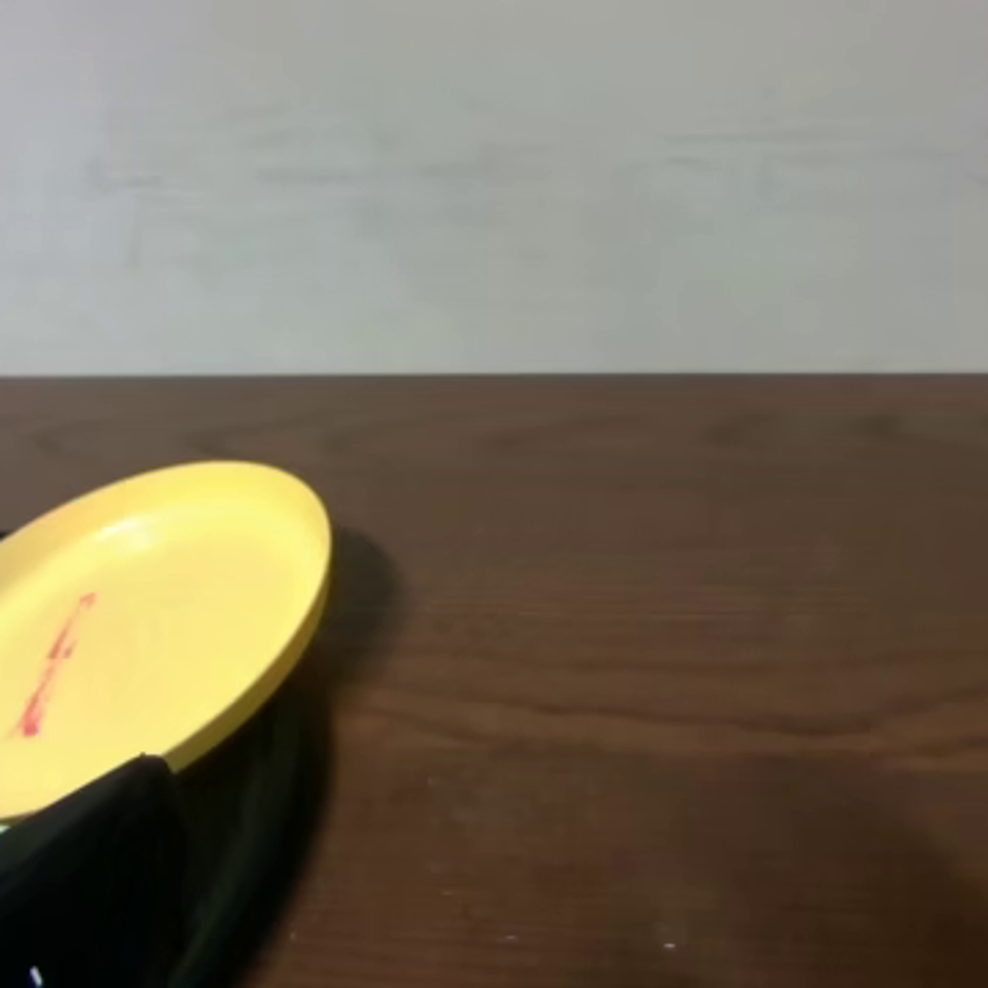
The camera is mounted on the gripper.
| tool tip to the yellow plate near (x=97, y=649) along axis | 22.9 centimetres |
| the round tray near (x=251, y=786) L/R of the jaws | left |
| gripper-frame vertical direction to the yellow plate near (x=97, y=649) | down |
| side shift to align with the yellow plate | 20.7 centimetres to the left |
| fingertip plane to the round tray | 16.2 centimetres |
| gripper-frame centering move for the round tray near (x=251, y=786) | 12.0 centimetres to the left; 14.8 centimetres down |
